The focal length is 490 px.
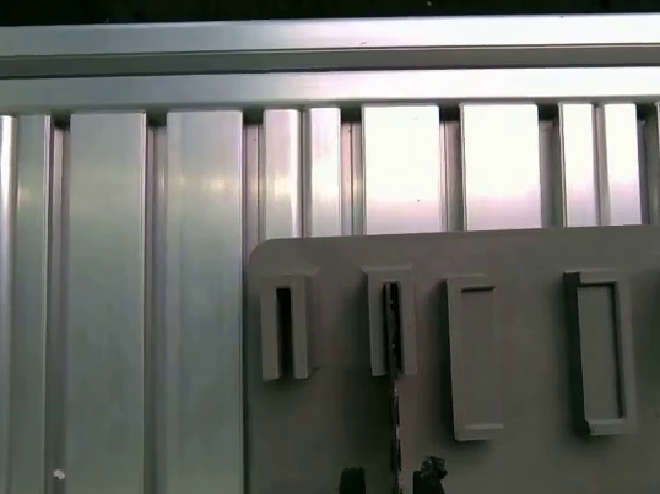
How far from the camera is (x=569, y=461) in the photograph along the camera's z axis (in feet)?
0.575

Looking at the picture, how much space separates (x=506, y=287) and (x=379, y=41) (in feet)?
0.357

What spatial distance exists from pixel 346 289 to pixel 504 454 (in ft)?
0.283

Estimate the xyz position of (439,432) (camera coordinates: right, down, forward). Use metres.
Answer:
(0.041, 0.070, 0.178)

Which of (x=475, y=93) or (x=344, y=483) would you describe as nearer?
(x=344, y=483)

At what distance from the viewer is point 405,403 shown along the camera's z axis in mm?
179

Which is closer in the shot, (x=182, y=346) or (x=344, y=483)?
(x=344, y=483)

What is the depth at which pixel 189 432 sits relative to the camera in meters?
0.187

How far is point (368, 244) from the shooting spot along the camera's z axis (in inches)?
7.32

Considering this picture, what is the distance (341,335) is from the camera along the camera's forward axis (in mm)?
183

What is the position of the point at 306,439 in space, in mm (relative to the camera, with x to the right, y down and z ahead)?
(-9, 73, 181)

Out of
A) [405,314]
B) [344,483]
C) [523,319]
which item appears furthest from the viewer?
[523,319]

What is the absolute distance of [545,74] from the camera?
194mm

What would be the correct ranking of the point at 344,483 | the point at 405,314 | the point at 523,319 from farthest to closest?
the point at 523,319, the point at 405,314, the point at 344,483

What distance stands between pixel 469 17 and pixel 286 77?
7.7 centimetres

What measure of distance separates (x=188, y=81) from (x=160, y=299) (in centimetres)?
8.8

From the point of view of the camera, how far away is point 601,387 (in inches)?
6.63

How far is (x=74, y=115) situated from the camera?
0.655ft

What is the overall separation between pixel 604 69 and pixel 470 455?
16.2cm

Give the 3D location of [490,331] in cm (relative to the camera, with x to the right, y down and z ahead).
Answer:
(5.8, 3.1, 17.3)

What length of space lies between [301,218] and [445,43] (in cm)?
9.1

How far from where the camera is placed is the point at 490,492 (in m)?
0.176

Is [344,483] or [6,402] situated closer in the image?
[344,483]
